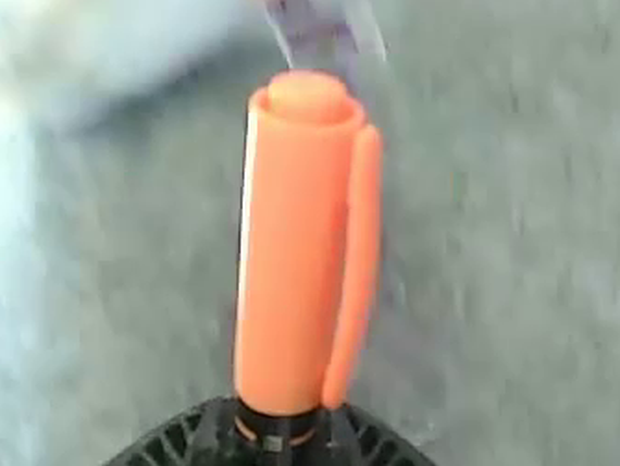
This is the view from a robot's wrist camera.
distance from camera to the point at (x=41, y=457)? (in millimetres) about 325 mm
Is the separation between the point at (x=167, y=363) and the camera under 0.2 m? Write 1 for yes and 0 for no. 0
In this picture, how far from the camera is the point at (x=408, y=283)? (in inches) about 12.8 in
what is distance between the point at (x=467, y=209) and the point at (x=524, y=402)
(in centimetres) about 7.9 cm
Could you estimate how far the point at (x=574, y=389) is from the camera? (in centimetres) about 30.0 cm
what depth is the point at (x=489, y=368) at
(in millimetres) about 308 mm
